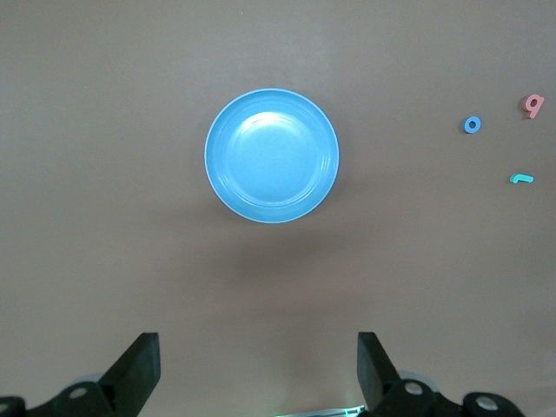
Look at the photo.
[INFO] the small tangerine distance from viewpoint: not in the image
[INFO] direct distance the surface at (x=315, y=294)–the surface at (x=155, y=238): 0.28 m
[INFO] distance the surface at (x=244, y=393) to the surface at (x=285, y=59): 0.58 m
